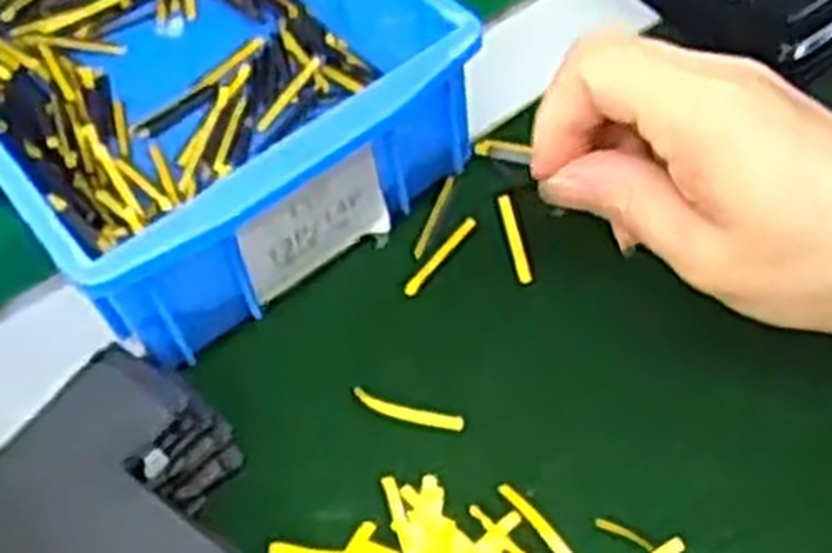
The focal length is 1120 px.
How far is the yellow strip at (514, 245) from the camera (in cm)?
36.3
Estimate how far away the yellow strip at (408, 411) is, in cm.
32.4
